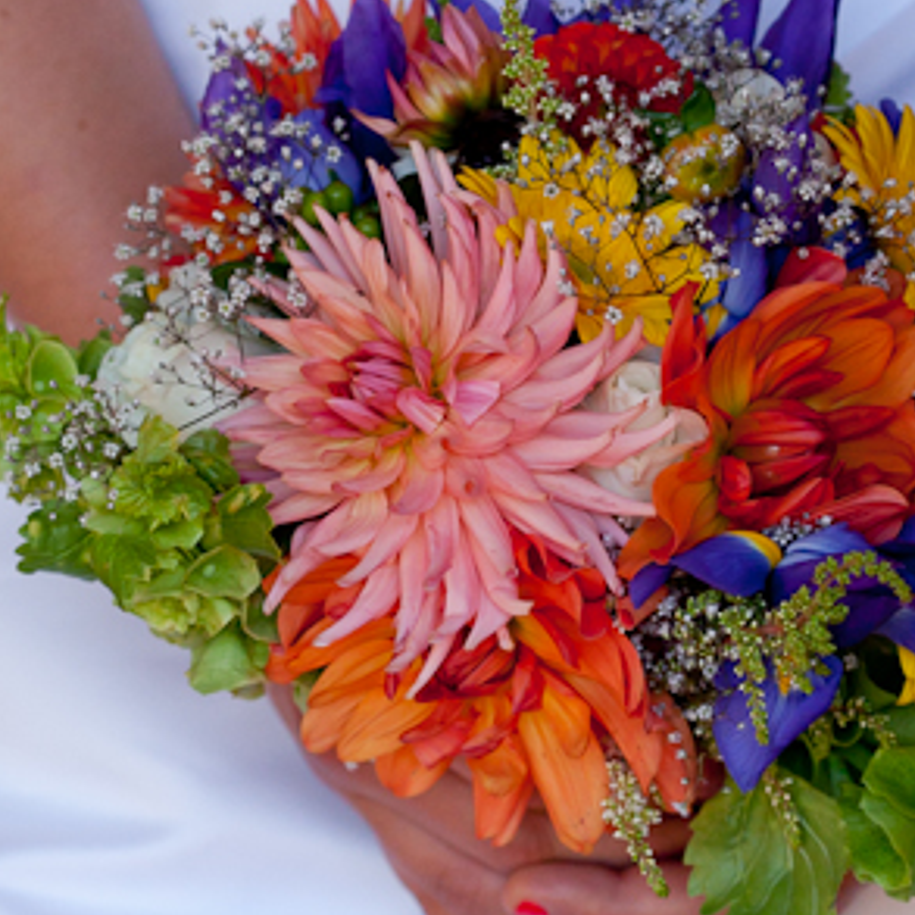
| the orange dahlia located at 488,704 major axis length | 10 centimeters |
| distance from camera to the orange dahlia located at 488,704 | 68 centimeters |
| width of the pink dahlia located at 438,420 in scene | 11 centimeters |
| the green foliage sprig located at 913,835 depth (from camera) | 70 centimeters |
